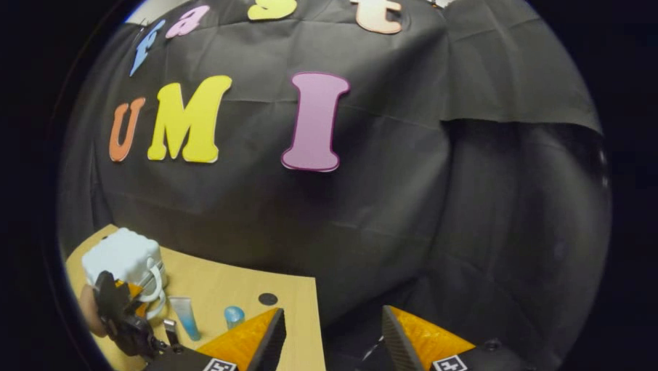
> Please tell me the depth of the spot at pixel (467, 324) as seen from the camera. Report lengths in centimeters.
53.5 centimetres.
> I'd like the distance from the camera to the spot at pixel (262, 198). Report lengths in centimeters.
70.2 centimetres.
> How far from the camera would you say the spot at pixel (179, 175) is? Report lengths in centimeters.
68.1 centimetres.
> Determine whether the spot at pixel (270, 142) is located at a distance greater than 93 centimetres from the camera.
No.
> Need depth of the spot at pixel (404, 99) from the camera. Report lengths in centimeters.
72.7 centimetres.
> Tell me the distance between the camera and the spot at pixel (510, 314). Report lengths in centimeters.
41.1 centimetres.
> depth from camera for the spot at pixel (497, 258)
Report lengths in centimeters.
52.6 centimetres.
> how far is it the spot at pixel (497, 258) to the spot at pixel (270, 142)
Report lengths in centimeters.
76.4 centimetres.
